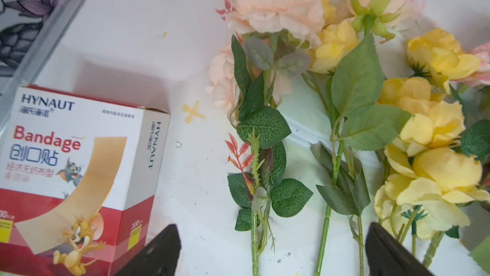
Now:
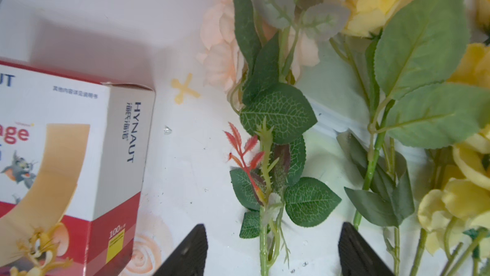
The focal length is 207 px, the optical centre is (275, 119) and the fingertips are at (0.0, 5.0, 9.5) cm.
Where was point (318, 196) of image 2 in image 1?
[296, 192]
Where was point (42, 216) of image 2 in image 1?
[84, 208]
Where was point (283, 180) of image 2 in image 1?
[268, 177]
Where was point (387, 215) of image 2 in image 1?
[348, 205]
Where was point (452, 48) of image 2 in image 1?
[376, 82]
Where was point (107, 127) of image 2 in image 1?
[139, 139]
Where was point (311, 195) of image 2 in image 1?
[290, 192]
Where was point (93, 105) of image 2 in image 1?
[130, 123]
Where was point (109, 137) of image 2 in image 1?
[140, 146]
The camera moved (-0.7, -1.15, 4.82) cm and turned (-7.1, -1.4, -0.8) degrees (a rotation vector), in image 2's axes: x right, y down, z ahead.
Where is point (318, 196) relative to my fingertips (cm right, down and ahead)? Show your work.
Match in image 1: (296, 192)
Lens distortion: small
Corrected for the turn = (296, 192) rotated by (7.1, 1.4, 0.8) degrees = (299, 165)
Parallax in y = 165 - 196 = -31 px
Pixels from centre = 165 - 119 = 46 px
Depth = (focal length * move down - pixels from centre * move ahead) / parallax = (207 * (-1.15) - 46 * 4.82) / (-31) = (-238.05 - 221.72) / (-31) = -459.77 / (-31) = 14.8 cm
Right of the camera: about 3.1 cm
Down from the camera: about 5.2 cm
Offset = (right, down, depth) - fingertips = (3.1, 5.2, 14.8) - (0.0, 5.0, 9.5) = (3.1, 0.2, 5.3) cm
Between the fingers? no
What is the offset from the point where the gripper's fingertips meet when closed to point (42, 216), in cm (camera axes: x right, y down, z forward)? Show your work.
Match in image 1: (84, 208)
Lens distortion: small
Corrected for the turn = (84, 208) rotated by (7.1, 1.4, 0.8) degrees = (100, 175)
Parallax in x = 100 - 42 = 58 px
Pixels from centre = 100 - 275 = -175 px
Depth = (focal length * move right - pixels from centre * move ahead) / parallax = (207 * (-0.7) - (-175) * 4.82) / 58 = (-144.9 - (-843.5)) / 58 = 698.6 / 58 = 12.0 cm
Right of the camera: about -13.5 cm
Down from the camera: about 5.3 cm
Offset = (right, down, depth) - fingertips = (-13.5, 5.3, 12.0) - (0.0, 5.0, 9.5) = (-13.5, 0.3, 2.5) cm
Between the fingers? no
